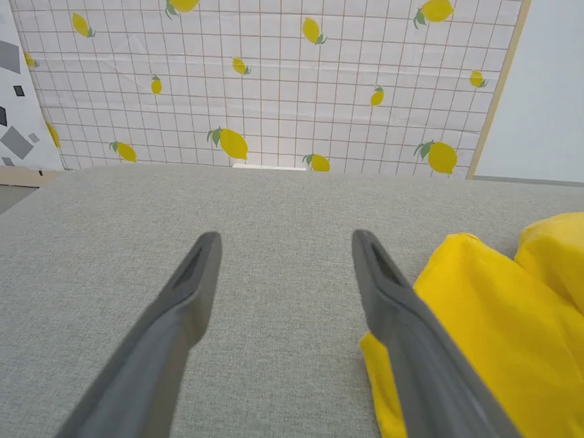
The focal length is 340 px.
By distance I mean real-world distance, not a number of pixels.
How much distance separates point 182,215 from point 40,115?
93.3 centimetres

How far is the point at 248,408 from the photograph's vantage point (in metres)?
0.186

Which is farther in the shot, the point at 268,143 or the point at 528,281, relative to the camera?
the point at 268,143

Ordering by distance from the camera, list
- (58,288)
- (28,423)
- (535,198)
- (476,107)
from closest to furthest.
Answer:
(28,423) → (58,288) → (535,198) → (476,107)

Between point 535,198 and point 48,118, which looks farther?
point 48,118

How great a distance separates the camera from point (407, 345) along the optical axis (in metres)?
0.072

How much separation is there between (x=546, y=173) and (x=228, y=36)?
43.57 inches

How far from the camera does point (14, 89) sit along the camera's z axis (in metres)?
0.906

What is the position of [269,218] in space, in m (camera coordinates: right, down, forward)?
(-0.023, -0.001, 0.338)

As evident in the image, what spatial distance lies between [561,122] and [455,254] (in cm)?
111.3

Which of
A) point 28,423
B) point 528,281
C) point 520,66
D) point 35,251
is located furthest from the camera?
point 520,66

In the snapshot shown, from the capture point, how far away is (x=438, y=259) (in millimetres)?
257

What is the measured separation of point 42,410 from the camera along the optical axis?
6.99 inches

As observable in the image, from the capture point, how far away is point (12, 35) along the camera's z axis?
0.824 metres

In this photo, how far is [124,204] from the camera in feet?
1.183

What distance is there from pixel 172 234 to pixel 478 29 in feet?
2.785

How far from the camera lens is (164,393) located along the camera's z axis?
6.5 centimetres

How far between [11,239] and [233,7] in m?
0.714

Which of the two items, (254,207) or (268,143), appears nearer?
(254,207)

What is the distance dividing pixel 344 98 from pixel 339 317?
75.5cm

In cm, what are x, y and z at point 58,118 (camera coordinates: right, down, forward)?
(-69.7, -30.3, 94.9)

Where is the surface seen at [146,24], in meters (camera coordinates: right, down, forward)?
(-0.364, -0.488, 0.805)

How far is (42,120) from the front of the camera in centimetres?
95.5
